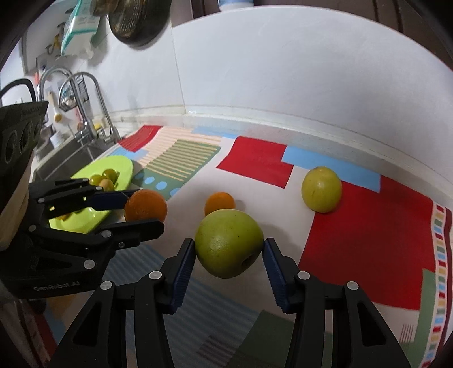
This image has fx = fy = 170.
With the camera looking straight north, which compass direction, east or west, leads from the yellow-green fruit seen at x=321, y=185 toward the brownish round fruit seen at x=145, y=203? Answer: west
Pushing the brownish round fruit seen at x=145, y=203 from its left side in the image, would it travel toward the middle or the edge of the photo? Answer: the middle
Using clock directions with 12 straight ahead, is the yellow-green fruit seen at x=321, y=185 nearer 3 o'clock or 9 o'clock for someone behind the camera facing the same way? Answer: 3 o'clock
